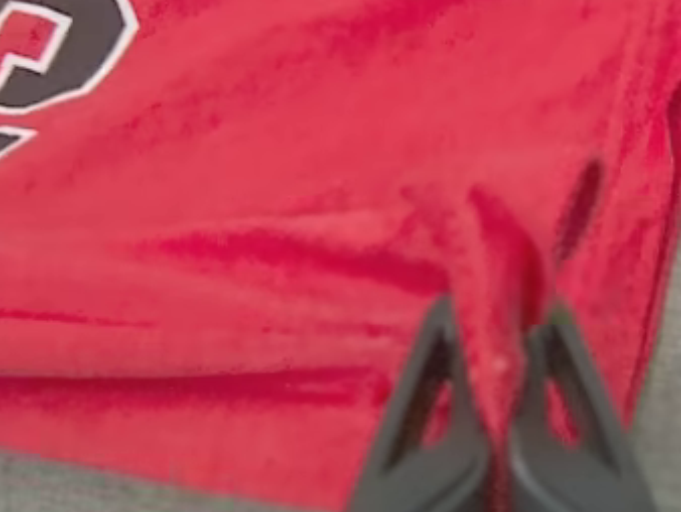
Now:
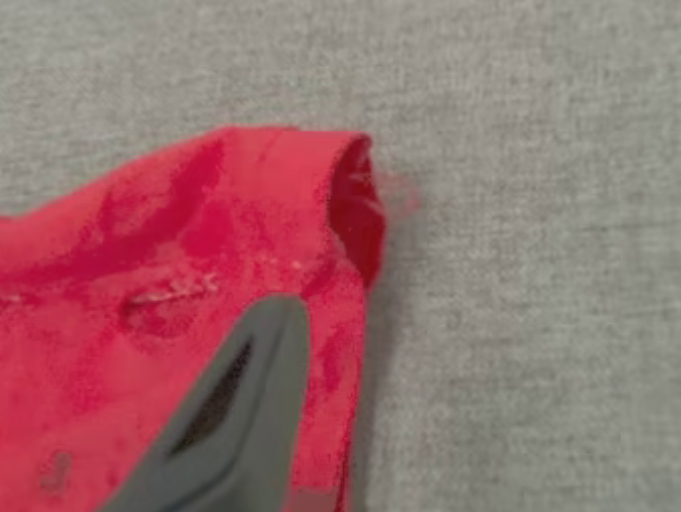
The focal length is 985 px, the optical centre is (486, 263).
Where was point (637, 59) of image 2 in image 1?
out of view
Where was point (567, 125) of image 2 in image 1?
out of view
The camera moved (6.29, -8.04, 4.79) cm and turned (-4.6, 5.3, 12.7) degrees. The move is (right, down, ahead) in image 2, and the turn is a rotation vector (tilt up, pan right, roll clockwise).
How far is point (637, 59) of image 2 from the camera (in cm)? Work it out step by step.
Same point in image 1: out of view, so can't triangulate
Depth ≈ 15.8 cm
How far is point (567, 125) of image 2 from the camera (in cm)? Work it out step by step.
Same point in image 1: out of view, so can't triangulate
Depth ≈ 15.6 cm
